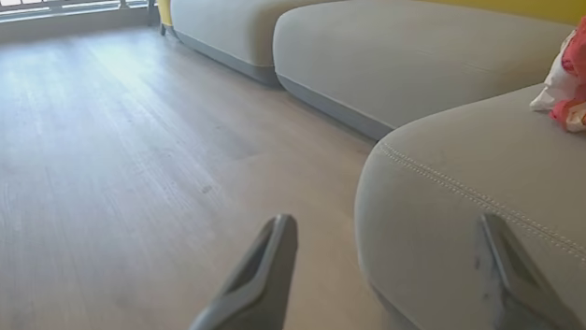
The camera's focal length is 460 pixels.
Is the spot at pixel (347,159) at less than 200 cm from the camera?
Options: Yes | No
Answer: Yes
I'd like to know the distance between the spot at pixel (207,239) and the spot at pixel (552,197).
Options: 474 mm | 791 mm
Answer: 791 mm
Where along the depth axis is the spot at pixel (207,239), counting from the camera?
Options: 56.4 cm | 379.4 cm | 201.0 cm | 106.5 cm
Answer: 106.5 cm
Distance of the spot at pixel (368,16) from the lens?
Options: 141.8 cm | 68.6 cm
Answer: 141.8 cm
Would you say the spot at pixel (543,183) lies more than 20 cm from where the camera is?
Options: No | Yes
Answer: Yes
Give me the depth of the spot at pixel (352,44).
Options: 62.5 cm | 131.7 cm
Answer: 131.7 cm
